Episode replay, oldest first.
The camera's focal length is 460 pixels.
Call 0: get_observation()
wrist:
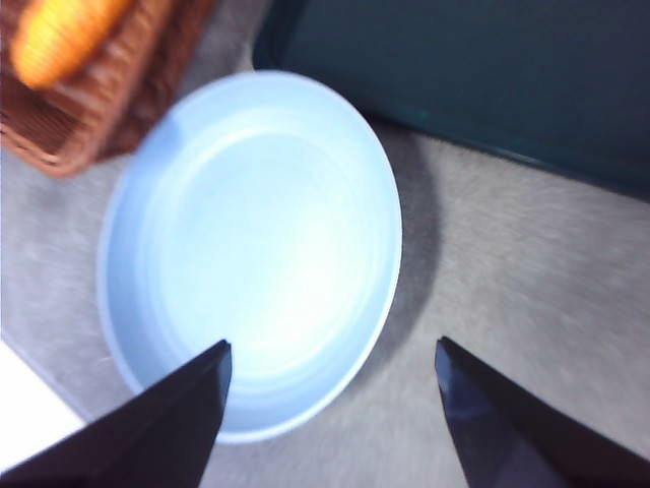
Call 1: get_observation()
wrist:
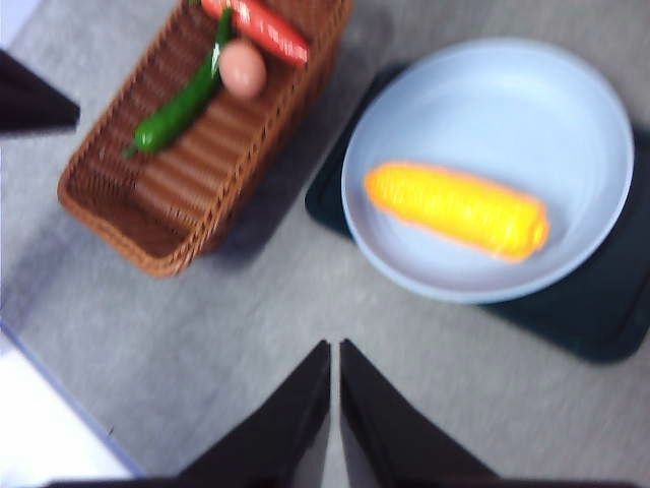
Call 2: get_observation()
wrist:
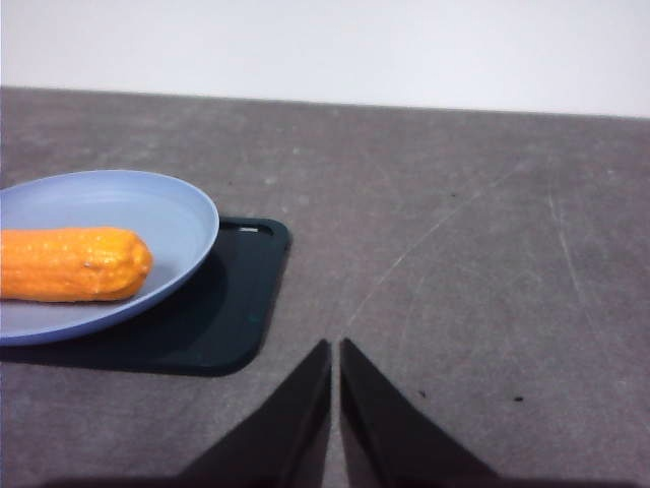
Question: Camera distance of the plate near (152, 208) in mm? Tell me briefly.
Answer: Depth: 386 millimetres.

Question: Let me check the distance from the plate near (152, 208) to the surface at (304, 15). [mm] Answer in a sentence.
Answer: It's about 404 millimetres.

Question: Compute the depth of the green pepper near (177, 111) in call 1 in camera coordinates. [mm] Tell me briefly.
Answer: Looks like 456 millimetres.

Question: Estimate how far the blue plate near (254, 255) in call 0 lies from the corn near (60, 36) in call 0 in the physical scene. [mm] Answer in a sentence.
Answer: It comes to 216 millimetres.

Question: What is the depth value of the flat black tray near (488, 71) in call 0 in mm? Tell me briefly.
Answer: About 226 millimetres from the camera.

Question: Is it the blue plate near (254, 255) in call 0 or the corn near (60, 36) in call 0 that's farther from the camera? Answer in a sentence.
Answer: The corn is further away.

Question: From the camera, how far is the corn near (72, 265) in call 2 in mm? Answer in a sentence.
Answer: It's roughly 271 millimetres from the lens.

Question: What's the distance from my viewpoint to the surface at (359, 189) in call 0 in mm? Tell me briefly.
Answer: Roughly 249 millimetres from the viewpoint.

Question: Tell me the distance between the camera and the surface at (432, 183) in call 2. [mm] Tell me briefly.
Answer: Close to 478 millimetres.

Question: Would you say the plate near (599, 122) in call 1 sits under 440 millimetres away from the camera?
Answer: Yes.

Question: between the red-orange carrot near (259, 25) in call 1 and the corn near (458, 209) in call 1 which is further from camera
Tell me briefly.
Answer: Farther: the red-orange carrot

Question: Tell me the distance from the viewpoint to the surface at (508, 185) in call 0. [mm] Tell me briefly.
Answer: Estimated at 216 millimetres.

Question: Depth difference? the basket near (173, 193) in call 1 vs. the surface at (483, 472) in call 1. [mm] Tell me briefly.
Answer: 391 millimetres more distance.

